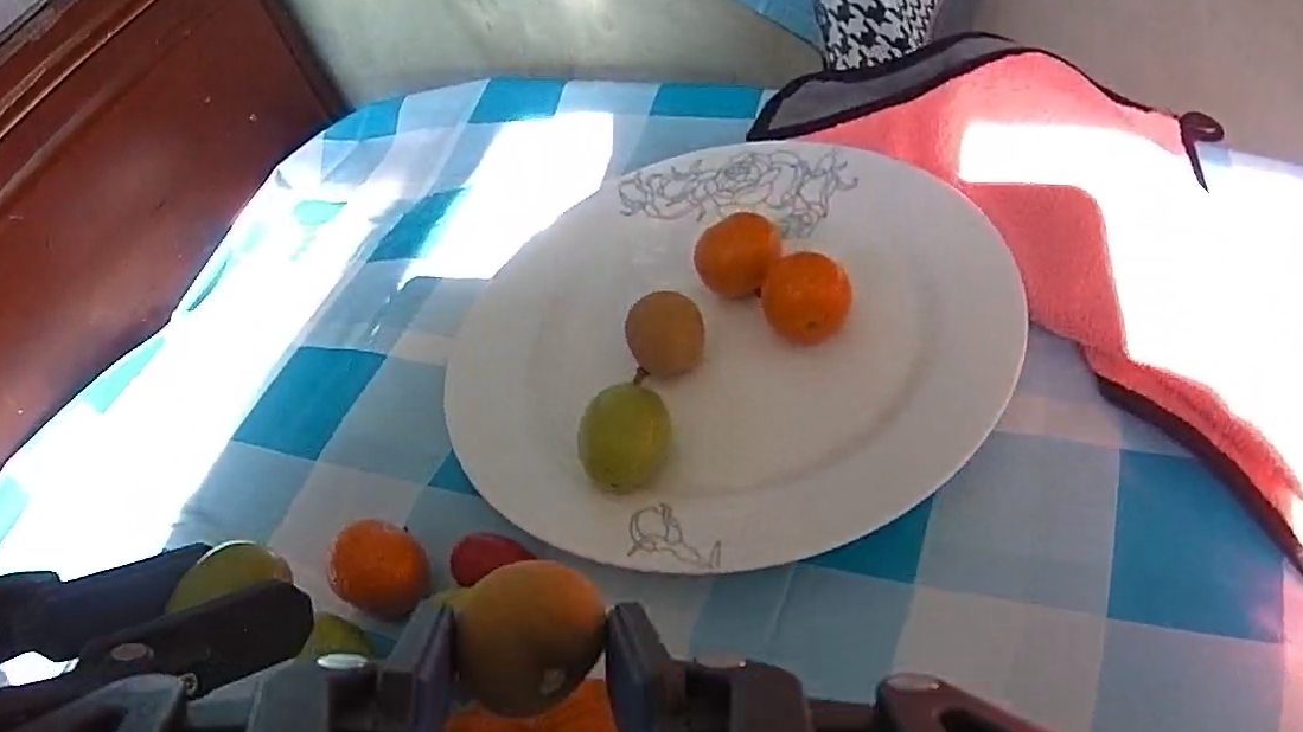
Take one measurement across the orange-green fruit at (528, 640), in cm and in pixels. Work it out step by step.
Physical size: about 2.3 cm
Edge pixels: (496, 570), (557, 702)
Size in the image = sqrt((557 - 496)^2 + (702 - 570)^2) = 145 px
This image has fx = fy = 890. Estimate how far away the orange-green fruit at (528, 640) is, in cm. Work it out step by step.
Depth = focal length * physical size / size in the image = 890 * 2.3 / 145 = 14.1 cm
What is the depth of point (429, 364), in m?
0.358
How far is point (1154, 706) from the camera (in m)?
0.174
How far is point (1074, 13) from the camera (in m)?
0.883
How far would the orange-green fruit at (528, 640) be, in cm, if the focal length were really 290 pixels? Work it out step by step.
Depth = focal length * physical size / size in the image = 290 * 2.3 / 145 = 4.6 cm
